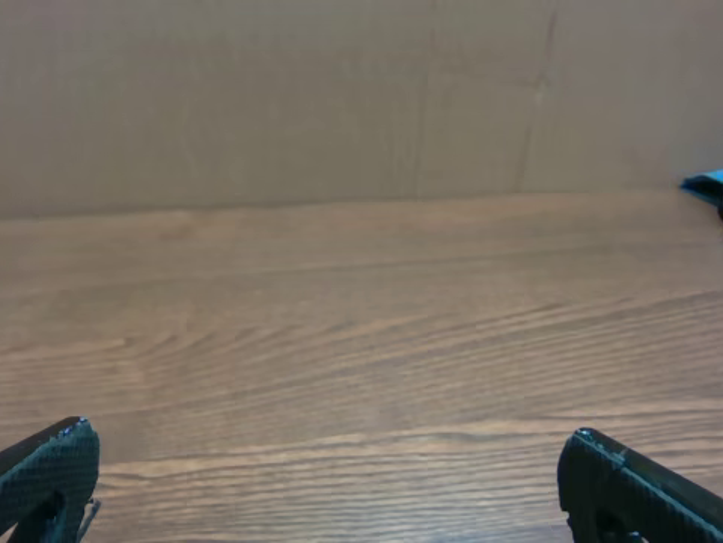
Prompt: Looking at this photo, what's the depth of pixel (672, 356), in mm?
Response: 386 mm.

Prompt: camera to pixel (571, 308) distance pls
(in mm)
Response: 437 mm.

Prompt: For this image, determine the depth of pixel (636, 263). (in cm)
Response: 51.3 cm.

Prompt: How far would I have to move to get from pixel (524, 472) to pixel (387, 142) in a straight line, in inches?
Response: 16.5 in.

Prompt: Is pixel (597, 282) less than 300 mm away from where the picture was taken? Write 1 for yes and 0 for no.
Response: 0

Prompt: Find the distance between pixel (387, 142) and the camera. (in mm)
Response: 599 mm.

